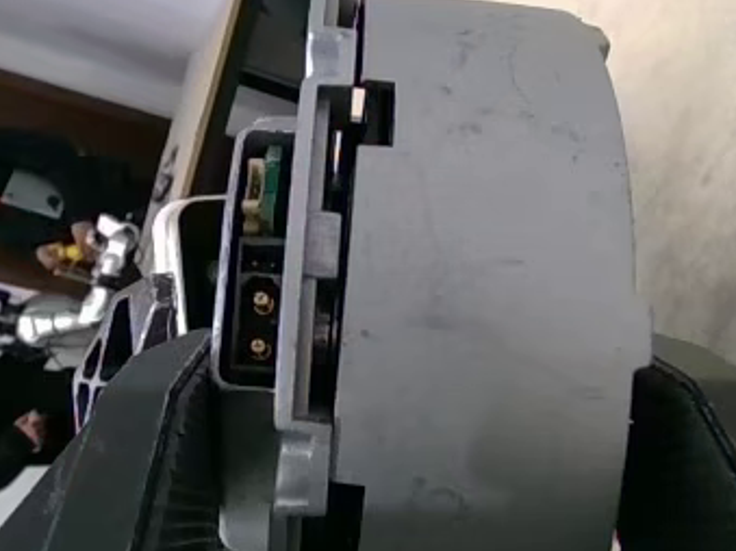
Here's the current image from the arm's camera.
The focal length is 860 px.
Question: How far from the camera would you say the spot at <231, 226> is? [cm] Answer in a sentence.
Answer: From where the picture was taken, the spot at <231, 226> is about 9.6 cm away.

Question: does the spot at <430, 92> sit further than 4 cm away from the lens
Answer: yes

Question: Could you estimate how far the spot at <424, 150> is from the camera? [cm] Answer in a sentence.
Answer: The spot at <424, 150> appears at a camera distance of 8.6 cm.

